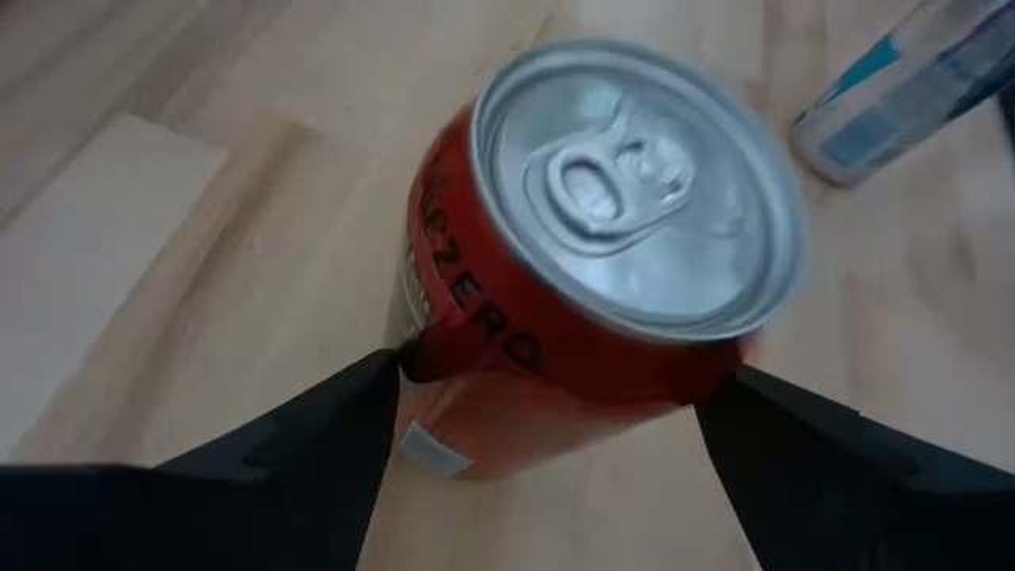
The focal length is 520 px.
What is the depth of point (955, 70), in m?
0.222
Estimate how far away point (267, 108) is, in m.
0.206
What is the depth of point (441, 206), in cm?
7.8
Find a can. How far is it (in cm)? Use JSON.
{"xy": [605, 248], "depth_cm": 7.5}
